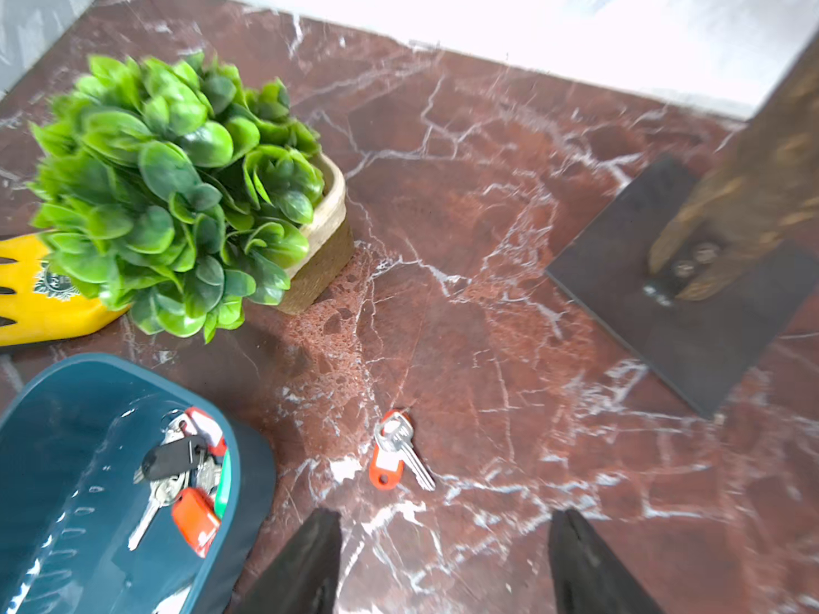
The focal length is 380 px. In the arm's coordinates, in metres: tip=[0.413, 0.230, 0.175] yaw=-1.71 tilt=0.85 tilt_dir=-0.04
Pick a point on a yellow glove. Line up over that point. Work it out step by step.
Yellow glove: pixel (32, 300)
Spot straight below the gripper: (473, 492)
Error right in the image: about -0.351 m
Error up in the image: about 0.128 m
Image right, in the arm's axes = (cos(yaw), sin(yaw)) = (cos(-1.71), sin(-1.71)) = (-0.139, -0.990)
Image up, in the arm's axes = (-sin(yaw), cos(yaw)) = (0.990, -0.139)
Move = error right * image right + error up * image up = -0.351 * (-0.139, -0.990) + 0.128 * (0.990, -0.139) = (0.176, 0.330) m
New position = tip + move = (0.413, 0.230) + (0.176, 0.330) = (0.589, 0.560) m
Length of the move = sqrt(0.176^2 + 0.330^2) = 0.374 m
Already lined up (within 0.02 m)? 0.374 >= 0.02, so no
